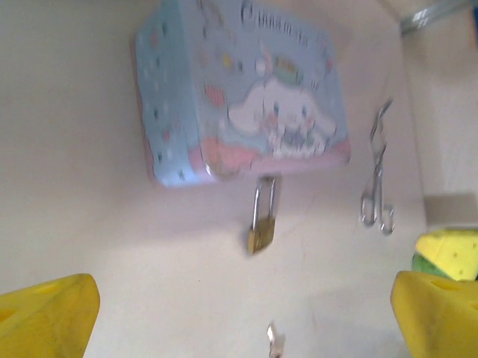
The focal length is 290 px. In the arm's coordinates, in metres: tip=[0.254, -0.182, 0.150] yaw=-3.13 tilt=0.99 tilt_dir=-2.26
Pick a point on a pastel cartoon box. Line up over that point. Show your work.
Pastel cartoon box: at (240, 96)
Spot straight below the gripper: (99, 270)
Error right in the image ~ 0.051 m
Error up in the image ~ 0.110 m
Image right, in the arm's axes = (cos(yaw), sin(yaw)) = (cos(-3.13), sin(-3.13)) = (-1.000, -0.012)
Image up, in the arm's axes = (-sin(yaw), cos(yaw)) = (0.012, -1.000)
Move = error right * image right + error up * image up = 0.051 * (-1.000, -0.012) + 0.110 * (0.012, -1.000) = (-0.050, -0.111) m
New position = tip + move = (0.254, -0.182) + (-0.050, -0.111) = (0.204, -0.293) m
Length of the move = sqrt((-0.050)**2 + (-0.111)**2) = 0.122 m
Lined up already (within 0.02 m)? 0.122 >= 0.02, so no
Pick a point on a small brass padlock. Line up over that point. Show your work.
Small brass padlock: at (261, 233)
Spot straight below the gripper: (99, 270)
Error right in the image ~ 0.128 m
Error up in the image ~ 0.028 m
Image right, in the arm's axes = (cos(yaw), sin(yaw)) = (cos(-3.13), sin(-3.13)) = (-1.000, -0.012)
Image up, in the arm's axes = (-sin(yaw), cos(yaw)) = (0.012, -1.000)
Move = error right * image right + error up * image up = 0.128 * (-1.000, -0.012) + 0.028 * (0.012, -1.000) = (-0.128, -0.030) m
New position = tip + move = (0.254, -0.182) + (-0.128, -0.030) = (0.126, -0.212) m
Length of the move = sqrt((-0.128)**2 + (-0.030)**2) = 0.131 m
Lined up already (within 0.02 m)? 0.131 >= 0.02, so no
